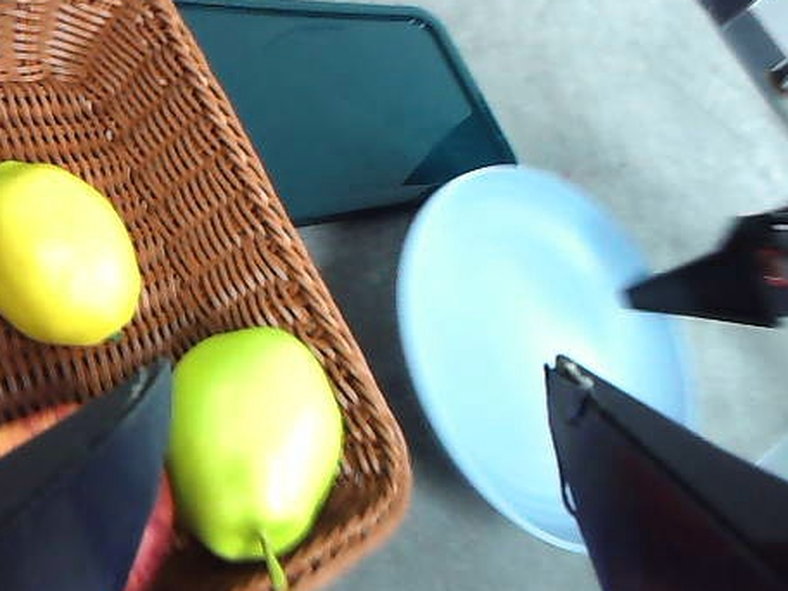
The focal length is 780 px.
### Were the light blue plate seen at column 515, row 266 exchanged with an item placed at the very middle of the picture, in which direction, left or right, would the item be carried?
right

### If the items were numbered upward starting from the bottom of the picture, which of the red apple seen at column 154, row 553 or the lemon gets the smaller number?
the red apple

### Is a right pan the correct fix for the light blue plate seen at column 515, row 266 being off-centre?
yes

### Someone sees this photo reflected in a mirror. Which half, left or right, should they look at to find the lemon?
right

